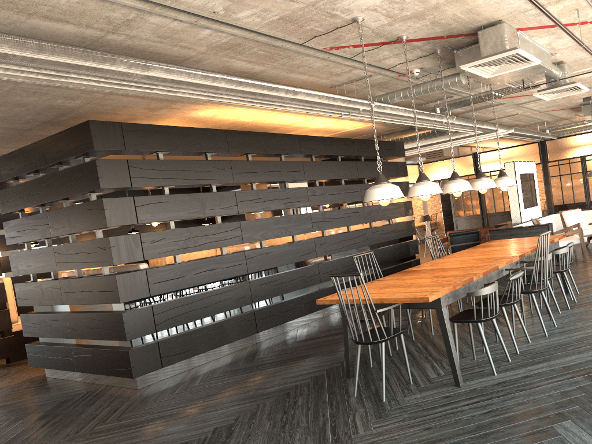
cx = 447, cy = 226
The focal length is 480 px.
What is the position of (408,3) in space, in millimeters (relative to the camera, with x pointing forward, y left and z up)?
(3885, 330, 1807)

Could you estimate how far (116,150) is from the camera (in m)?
4.91

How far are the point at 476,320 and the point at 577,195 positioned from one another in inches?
403

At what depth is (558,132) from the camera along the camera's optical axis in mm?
13196

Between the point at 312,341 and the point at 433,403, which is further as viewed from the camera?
the point at 312,341

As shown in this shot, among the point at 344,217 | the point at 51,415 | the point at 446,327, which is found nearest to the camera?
the point at 446,327

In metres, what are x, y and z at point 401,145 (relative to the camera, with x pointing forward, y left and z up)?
(9.36, 0.92, 1.57)

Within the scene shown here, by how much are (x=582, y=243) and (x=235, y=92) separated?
22.0 feet

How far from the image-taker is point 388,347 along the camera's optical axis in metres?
4.87

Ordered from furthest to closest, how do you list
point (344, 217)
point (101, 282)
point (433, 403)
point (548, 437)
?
point (344, 217)
point (101, 282)
point (433, 403)
point (548, 437)

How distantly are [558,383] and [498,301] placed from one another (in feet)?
2.79

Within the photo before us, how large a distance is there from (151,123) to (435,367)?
5335 mm

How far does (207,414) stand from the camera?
13.1 feet

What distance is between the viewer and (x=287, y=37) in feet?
14.0

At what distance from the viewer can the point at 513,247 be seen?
19.9 feet

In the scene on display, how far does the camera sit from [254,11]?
3655 millimetres

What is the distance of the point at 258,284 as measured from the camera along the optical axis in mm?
6224

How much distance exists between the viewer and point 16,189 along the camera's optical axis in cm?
566

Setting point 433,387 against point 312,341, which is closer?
point 433,387

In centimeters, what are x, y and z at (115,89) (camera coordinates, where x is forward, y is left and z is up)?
(500, 347, 143)

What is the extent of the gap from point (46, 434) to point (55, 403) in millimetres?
984

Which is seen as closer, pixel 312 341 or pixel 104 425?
pixel 104 425

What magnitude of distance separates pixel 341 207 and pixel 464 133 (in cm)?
303
